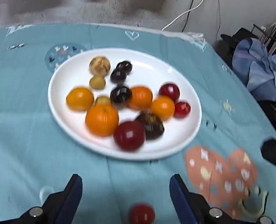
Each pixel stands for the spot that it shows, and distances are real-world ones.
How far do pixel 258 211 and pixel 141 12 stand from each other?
1.06m

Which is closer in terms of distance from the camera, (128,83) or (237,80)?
(128,83)

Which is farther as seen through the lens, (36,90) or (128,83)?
(128,83)

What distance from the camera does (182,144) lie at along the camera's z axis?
0.785ft

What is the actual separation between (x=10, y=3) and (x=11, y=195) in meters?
0.99

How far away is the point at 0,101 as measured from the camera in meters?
0.24

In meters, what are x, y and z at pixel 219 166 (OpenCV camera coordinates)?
(0.134, 0.085, 0.264)

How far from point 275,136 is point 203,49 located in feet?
1.12

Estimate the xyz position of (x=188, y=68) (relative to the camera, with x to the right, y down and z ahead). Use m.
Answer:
(0.126, -0.111, 0.434)

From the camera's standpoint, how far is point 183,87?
1.128ft

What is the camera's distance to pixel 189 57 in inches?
18.79

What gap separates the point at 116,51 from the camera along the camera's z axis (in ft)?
1.20

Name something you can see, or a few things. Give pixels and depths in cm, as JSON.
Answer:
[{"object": "white plate", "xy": [183, 85], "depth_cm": 34.5}, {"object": "red fruit", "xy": [142, 215], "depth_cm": 17.5}]

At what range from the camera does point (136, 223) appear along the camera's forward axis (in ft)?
0.56

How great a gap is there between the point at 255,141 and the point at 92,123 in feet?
1.07

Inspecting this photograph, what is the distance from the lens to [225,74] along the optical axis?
1.540 ft

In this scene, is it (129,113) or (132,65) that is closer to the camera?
(129,113)

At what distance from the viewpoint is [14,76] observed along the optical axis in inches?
11.19
